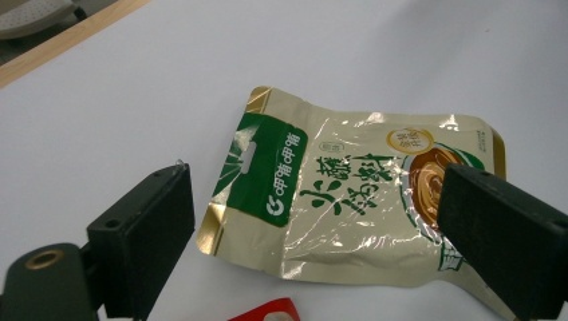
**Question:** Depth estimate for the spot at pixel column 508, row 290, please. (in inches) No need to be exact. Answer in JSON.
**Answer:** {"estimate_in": 3}

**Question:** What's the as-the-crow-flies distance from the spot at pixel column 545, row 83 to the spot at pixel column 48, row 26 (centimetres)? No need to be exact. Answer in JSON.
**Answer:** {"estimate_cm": 192}

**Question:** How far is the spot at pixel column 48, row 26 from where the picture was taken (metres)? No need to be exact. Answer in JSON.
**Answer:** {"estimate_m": 1.43}

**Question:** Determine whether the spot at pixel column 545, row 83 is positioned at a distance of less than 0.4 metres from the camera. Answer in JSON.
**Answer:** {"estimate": true}

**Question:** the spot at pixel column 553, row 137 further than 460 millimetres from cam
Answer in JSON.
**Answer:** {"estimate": false}

